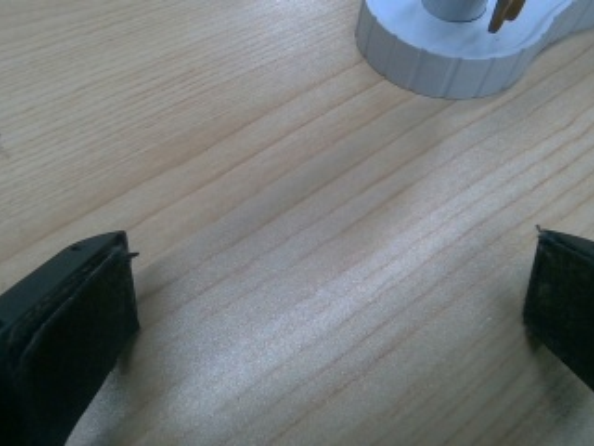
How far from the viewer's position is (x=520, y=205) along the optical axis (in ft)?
0.357

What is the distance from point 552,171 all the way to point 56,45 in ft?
0.530

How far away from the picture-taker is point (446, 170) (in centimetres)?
11.4

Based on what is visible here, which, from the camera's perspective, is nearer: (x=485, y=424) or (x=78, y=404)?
(x=78, y=404)

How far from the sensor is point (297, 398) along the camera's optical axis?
8.7 cm

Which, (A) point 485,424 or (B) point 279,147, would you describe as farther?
(B) point 279,147

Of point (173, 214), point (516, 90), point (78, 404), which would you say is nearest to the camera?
point (78, 404)

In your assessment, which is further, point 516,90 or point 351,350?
point 516,90

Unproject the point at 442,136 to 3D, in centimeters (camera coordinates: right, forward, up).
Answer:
(4.3, 11.9, 2.5)

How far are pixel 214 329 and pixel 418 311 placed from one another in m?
0.048

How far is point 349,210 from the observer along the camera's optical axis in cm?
10.7

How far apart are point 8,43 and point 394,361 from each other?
15.9cm

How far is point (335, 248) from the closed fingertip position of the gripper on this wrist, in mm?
12

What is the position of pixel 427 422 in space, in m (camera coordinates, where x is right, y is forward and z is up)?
(0.027, 0.085, -0.042)

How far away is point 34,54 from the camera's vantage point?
133mm

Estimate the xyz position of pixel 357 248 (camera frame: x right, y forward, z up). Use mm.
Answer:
(15, 103, -6)

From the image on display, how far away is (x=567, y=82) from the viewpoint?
12.9 centimetres

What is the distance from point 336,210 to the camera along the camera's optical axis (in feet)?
0.352

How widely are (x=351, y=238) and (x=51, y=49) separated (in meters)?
0.120

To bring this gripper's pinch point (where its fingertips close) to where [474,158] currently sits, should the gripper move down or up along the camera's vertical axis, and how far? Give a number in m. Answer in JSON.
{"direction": "up", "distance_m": 0.026}

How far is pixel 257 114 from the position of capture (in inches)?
4.81

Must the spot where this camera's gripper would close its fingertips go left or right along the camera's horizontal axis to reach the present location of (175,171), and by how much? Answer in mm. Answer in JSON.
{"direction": "left", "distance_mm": 41}

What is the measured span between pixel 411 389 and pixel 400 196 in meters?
0.049

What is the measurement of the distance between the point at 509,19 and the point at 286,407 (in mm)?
108

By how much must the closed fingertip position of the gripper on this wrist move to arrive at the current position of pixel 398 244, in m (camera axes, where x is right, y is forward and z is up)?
(0.019, -0.010, 0.002)

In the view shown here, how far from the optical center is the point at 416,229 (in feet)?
0.345

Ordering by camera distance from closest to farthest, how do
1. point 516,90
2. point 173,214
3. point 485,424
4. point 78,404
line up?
point 78,404
point 485,424
point 173,214
point 516,90
